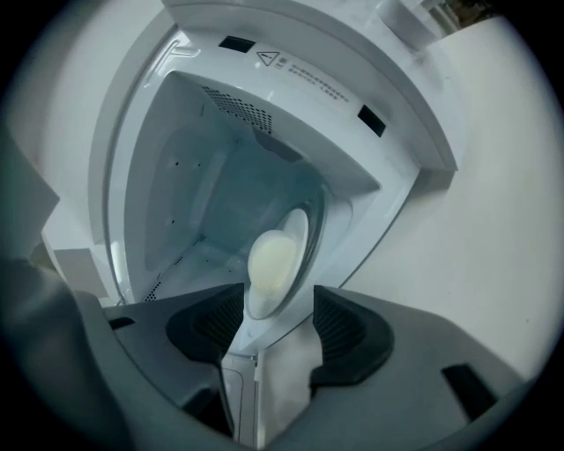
Prompt: what is distance of the pale round bun to the camera
Measure in mm. Answer in JSON.
Response: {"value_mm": 148}

Prompt: how far away is the white plate from the camera in this shot
Measure in mm. Answer in JSON.
Response: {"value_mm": 148}

